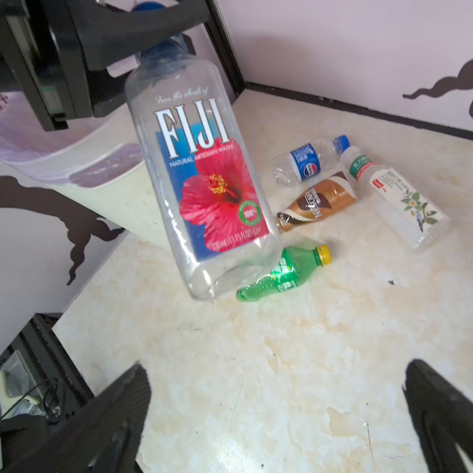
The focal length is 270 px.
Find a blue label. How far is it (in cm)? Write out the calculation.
Location: (304, 155)
Endpoints: (301, 147), (312, 175)
Apparent span = sqrt((312 - 301)^2 + (175 - 147)^2) = 30 px
Real span ≈ 5.4 cm
Depth = focal length * real span / apparent span = 270 * 5.4 / 30 = 48.6 cm
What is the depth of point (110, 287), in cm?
55.4
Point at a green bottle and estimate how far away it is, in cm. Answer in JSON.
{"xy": [291, 273], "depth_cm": 40.0}
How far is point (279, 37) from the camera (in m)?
0.598
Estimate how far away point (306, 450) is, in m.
0.343
